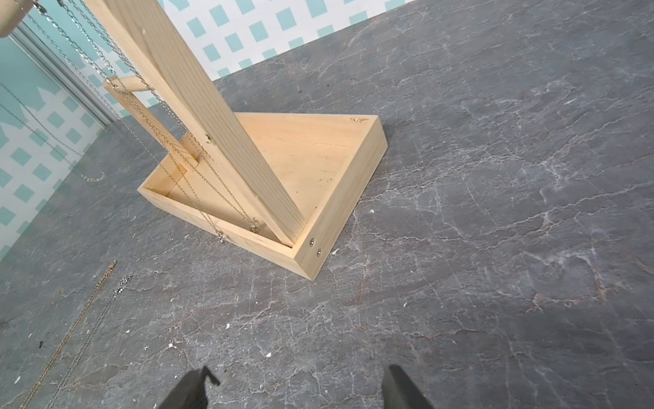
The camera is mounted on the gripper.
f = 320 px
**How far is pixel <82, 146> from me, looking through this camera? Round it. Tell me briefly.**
The depth of pixel <82, 146> is 77 cm.

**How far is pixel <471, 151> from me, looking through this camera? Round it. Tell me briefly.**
The depth of pixel <471, 151> is 29 cm.

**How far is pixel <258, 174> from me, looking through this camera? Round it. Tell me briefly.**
The depth of pixel <258, 174> is 22 cm.

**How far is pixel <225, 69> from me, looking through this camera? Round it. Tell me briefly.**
The depth of pixel <225, 69> is 67 cm.

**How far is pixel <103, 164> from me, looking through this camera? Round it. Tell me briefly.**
The depth of pixel <103, 164> is 63 cm.

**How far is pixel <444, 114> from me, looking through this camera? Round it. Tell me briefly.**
The depth of pixel <444, 114> is 33 cm.

